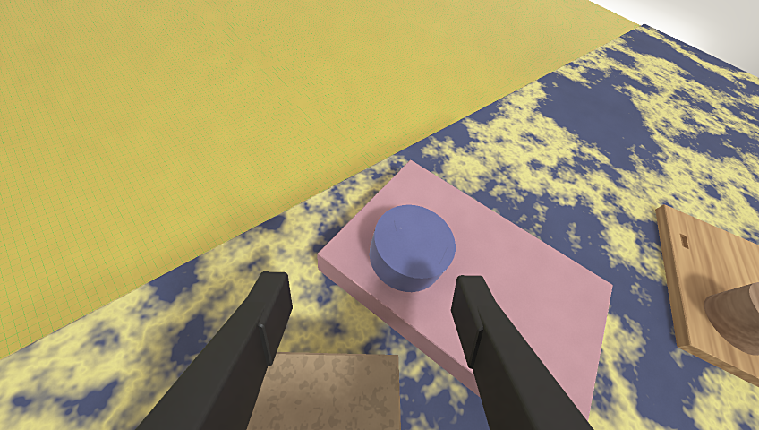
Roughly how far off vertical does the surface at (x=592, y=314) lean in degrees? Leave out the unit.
90
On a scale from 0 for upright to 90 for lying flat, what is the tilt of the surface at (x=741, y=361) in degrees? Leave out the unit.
90
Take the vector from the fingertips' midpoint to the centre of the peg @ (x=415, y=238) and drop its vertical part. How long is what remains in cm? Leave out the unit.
4.4
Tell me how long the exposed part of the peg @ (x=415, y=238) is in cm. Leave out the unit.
2.0
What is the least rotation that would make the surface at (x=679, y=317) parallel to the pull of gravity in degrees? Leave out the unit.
1
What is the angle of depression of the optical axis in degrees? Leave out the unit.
55
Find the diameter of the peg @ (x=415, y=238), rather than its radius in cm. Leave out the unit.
4.4
